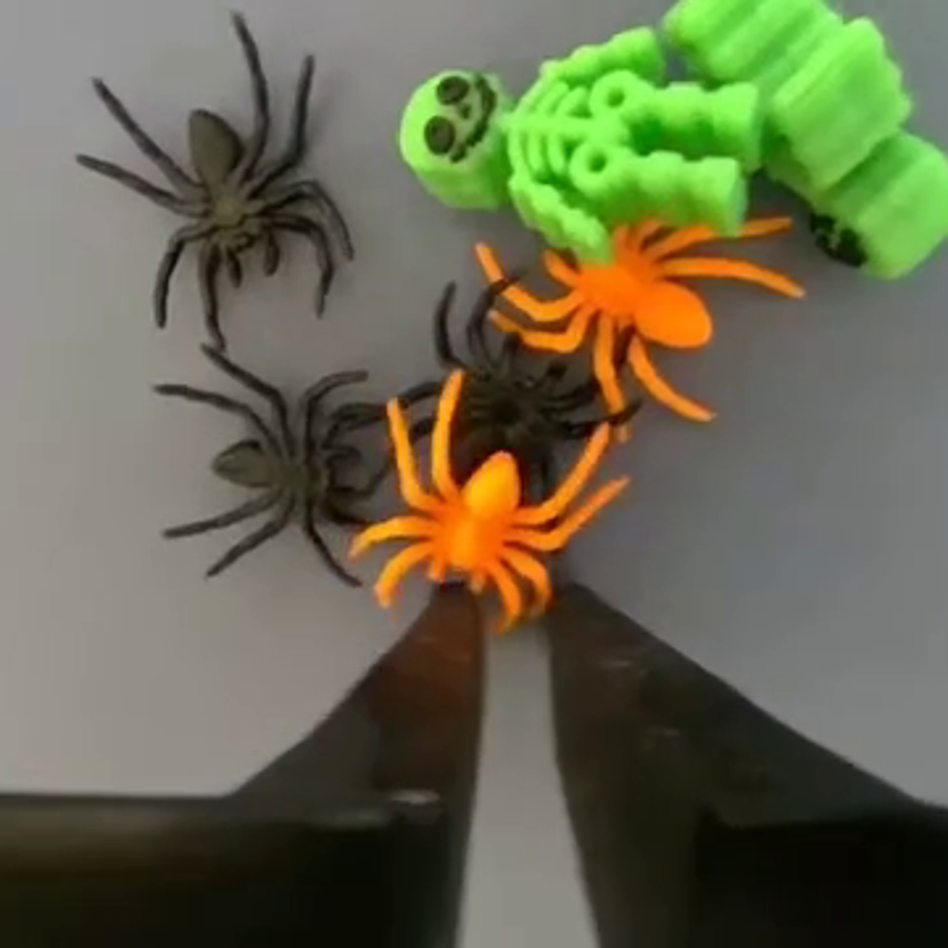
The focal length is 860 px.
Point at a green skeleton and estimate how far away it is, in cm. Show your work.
Pixel: (622, 146)
Edge pixels: (404, 114), (928, 142)
Apparent size = sqrt((928 - 404)**2 + (142 - 114)**2) = 525 px
Real size ~ 5.0 cm
Depth = focal length * real size / apparent size = 860 * 5.0 / 525 = 8.2 cm
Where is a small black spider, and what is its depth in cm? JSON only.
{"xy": [243, 209], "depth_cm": 9.8}
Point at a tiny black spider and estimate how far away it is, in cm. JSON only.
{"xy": [522, 398], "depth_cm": 9.8}
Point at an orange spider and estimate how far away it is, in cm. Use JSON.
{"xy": [483, 535], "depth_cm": 10.1}
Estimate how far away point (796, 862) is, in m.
0.04
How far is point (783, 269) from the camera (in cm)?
9.1
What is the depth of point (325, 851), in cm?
3.5
